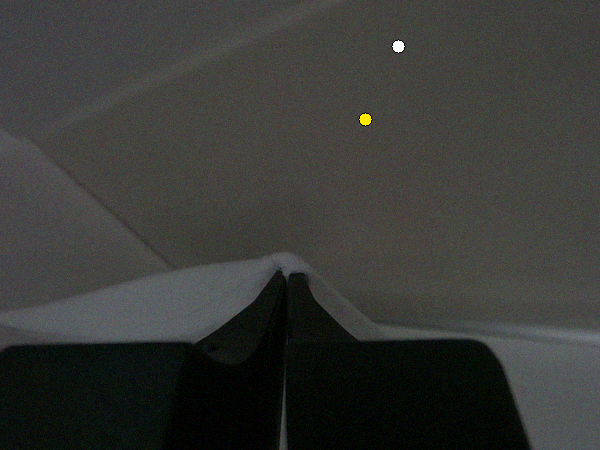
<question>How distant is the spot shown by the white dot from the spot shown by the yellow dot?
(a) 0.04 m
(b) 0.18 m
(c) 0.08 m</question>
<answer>c</answer>
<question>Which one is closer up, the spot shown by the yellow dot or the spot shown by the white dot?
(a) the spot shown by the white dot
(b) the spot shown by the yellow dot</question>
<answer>a</answer>
